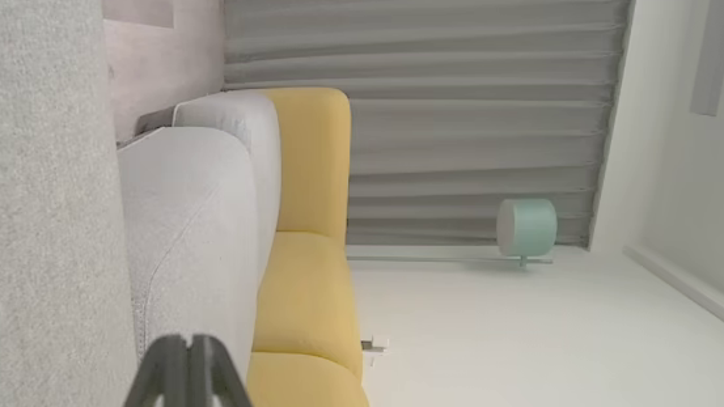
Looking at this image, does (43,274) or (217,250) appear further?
(217,250)

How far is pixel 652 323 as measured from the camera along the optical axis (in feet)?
9.937

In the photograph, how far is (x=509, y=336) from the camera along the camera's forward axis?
277.1cm

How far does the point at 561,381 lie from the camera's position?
2.412m

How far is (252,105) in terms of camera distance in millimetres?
2126

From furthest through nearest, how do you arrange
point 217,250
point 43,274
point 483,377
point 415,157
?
point 415,157, point 483,377, point 217,250, point 43,274

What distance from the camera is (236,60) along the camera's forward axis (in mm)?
3628

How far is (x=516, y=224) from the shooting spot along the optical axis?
3.431 m

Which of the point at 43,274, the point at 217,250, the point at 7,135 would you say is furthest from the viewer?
the point at 217,250

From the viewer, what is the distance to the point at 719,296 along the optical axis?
326.5cm

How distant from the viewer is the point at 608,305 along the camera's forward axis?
3216mm

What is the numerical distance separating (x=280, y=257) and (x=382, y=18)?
1683 mm

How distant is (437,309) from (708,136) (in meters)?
1.585

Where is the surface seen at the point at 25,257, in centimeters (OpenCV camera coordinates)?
(-12.0, 1.7, 21.1)

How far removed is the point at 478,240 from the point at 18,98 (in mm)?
3894

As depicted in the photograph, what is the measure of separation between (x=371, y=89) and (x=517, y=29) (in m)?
0.771

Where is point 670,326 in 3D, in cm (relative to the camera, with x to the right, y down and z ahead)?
(124.8, 52.6, 301.3)

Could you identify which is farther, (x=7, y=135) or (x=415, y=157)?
(x=415, y=157)

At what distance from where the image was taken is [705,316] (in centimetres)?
316.3

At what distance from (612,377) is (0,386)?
2.566 m

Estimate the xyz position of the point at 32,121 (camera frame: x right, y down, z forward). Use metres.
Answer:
(-0.122, -0.033, 0.225)

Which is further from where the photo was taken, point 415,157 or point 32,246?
point 415,157

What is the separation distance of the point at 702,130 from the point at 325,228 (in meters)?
1.924
